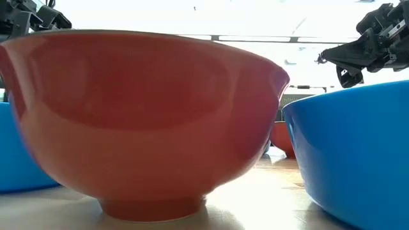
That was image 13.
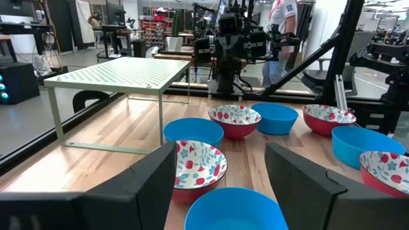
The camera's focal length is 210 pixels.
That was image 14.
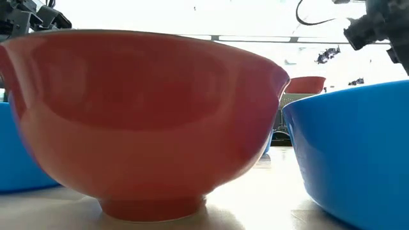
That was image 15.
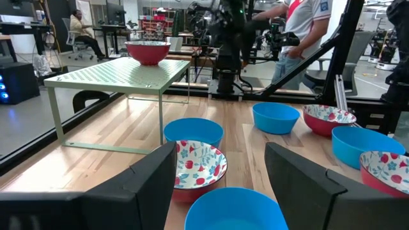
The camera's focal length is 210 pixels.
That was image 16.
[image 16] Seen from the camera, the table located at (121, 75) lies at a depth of 0.431 meters.
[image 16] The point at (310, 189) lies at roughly 0.070 meters from the camera.
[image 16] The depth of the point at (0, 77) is 2.644 meters.
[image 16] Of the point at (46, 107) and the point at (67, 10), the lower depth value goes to the point at (46, 107).
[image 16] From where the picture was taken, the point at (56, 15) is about 3.589 meters away.
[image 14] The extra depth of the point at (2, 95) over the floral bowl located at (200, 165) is 2.353 meters.
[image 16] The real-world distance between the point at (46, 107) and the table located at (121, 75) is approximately 2.993 meters.
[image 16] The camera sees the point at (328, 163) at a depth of 0.410 meters.
